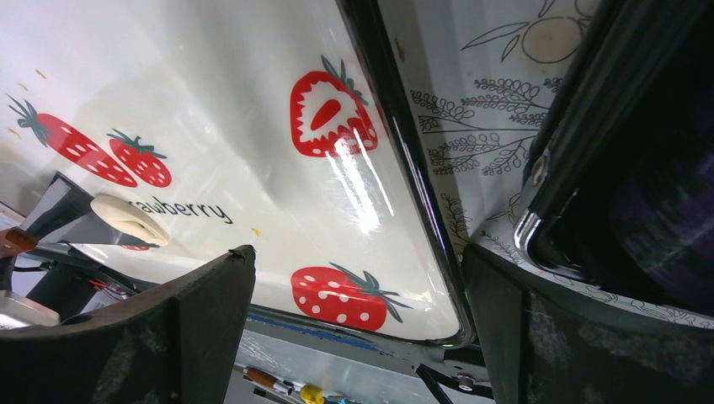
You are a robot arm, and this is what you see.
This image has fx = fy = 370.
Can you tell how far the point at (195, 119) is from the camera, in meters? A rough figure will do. The camera is 0.14 meters from the point at (195, 119).
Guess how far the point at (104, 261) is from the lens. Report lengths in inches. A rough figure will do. 15 inches, roughly.
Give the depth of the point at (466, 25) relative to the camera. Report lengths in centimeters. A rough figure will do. The depth is 8 centimeters.
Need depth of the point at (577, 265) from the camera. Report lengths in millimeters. The depth is 73 millimeters.
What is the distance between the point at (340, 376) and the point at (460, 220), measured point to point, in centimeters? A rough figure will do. Somewhere around 43 centimeters.
